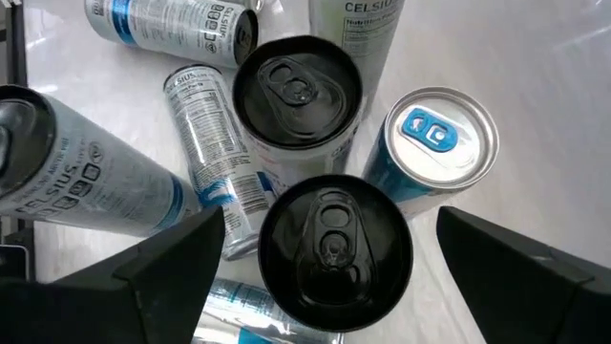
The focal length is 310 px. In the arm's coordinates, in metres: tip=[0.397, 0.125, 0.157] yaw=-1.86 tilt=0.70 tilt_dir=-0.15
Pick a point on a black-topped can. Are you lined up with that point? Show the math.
Black-topped can: at (334, 243)
Going straight down, the gripper lands at: (334, 224)
Offset right in the image ≈ 0.000 m
Offset up in the image ≈ -0.006 m
Image right, in the arm's axes = (cos(yaw), sin(yaw)) = (cos(-1.86), sin(-1.86)) = (-0.285, -0.958)
Image up, in the arm's axes = (-sin(yaw), cos(yaw)) = (0.958, -0.285)
Move = offset right * image right + offset up * image up = 0.000 * (-0.285, -0.958) + (-0.006) * (0.958, -0.285) = (-0.006, 0.002) m
Goal = tip + move = (0.397, 0.125) + (-0.006, 0.002) = (0.391, 0.127) m
Length of the move = sqrt((-0.006)^2 + 0.002^2) = 0.006 m
Lined up (within 0.02 m)? 0.006 < 0.02, so yes
